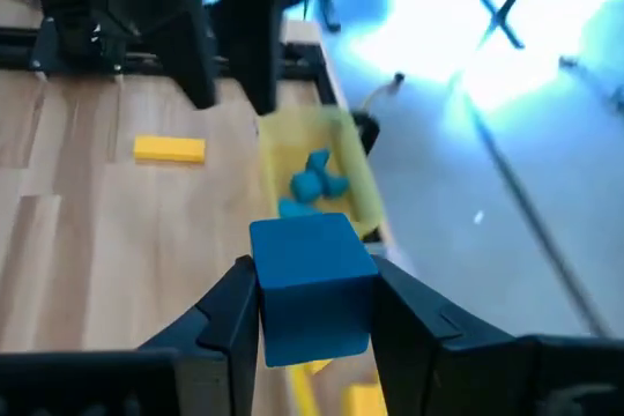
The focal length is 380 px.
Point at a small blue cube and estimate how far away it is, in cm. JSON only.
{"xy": [317, 269], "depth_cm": 9.3}
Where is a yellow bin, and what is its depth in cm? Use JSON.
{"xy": [302, 128], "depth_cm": 58.4}
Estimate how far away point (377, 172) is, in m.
1.762
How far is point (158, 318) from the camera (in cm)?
39.3
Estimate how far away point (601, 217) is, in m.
1.857
